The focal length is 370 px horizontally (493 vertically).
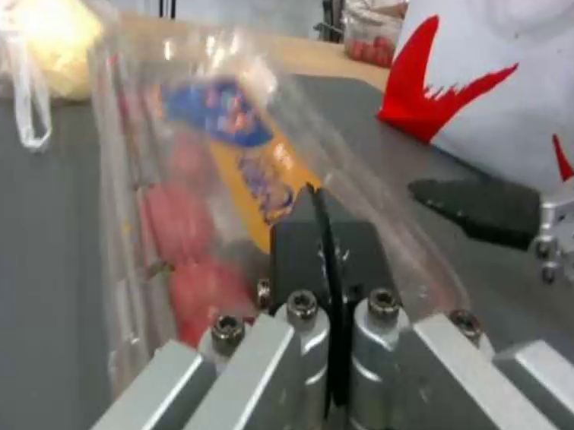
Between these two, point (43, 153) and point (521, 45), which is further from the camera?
point (521, 45)

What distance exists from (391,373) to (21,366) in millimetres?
110

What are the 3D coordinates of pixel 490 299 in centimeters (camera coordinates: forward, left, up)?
(19.5, -10.7, -3.4)

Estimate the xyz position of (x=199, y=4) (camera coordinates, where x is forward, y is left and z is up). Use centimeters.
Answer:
(280.3, 66.8, 120.7)

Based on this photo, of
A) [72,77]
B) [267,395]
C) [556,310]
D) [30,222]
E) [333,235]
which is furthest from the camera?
[72,77]

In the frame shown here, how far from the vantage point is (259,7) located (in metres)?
3.045

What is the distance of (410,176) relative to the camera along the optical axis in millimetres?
292

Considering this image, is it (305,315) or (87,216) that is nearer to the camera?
(305,315)

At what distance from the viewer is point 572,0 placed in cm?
23.3

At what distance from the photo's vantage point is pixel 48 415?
0.103 m

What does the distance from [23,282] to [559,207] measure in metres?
0.223

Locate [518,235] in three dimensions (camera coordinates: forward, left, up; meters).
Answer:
(0.164, -0.103, -0.007)

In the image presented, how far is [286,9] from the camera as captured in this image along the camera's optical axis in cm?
316.5

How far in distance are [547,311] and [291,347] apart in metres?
0.182

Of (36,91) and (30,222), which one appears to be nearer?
(30,222)

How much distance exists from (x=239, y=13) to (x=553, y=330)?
3105 mm

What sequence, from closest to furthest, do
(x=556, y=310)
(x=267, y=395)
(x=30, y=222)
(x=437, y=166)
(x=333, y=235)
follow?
(x=267, y=395), (x=333, y=235), (x=30, y=222), (x=556, y=310), (x=437, y=166)

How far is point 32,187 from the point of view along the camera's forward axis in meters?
0.178

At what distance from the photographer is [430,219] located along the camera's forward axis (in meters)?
0.244

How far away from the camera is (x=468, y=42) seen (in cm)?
29.4

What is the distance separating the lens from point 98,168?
0.673 feet

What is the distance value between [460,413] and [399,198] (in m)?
0.197

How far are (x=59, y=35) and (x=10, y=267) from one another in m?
0.147
